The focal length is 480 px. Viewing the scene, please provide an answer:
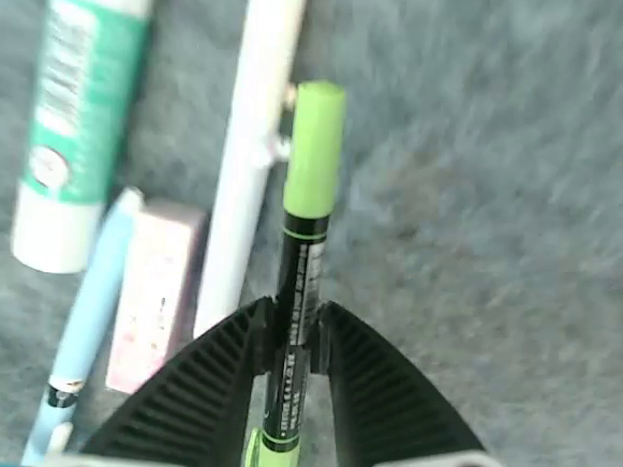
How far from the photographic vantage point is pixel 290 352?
0.412 ft

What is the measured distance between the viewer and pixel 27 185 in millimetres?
130

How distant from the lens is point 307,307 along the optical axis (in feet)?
0.402

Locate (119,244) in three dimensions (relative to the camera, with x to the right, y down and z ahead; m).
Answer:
(-0.055, 0.003, 0.142)

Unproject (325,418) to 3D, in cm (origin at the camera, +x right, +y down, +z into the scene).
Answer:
(0.5, 6.7, 17.4)

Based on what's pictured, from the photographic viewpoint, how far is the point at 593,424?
0.556ft

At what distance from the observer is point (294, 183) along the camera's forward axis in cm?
11.0

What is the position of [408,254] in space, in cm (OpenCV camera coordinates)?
(3.0, 0.6, 14.8)

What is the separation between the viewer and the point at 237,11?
124 mm

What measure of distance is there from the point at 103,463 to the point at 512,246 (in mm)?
120

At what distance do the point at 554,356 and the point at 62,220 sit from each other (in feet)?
0.516

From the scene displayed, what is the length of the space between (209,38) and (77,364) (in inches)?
4.38

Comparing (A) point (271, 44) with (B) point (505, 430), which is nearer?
(A) point (271, 44)

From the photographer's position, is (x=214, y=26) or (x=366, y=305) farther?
(x=366, y=305)

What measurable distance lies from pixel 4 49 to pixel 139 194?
0.165 ft

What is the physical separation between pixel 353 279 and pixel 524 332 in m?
0.060

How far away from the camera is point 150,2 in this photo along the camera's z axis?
12.0 centimetres

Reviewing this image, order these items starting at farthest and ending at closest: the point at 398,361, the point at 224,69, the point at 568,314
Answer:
the point at 568,314 → the point at 224,69 → the point at 398,361

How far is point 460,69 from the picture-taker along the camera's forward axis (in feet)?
0.413

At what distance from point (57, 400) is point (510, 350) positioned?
0.502 ft

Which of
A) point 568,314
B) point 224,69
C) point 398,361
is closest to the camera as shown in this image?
point 398,361

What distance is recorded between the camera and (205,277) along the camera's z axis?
0.482 feet

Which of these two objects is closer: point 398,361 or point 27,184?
point 398,361
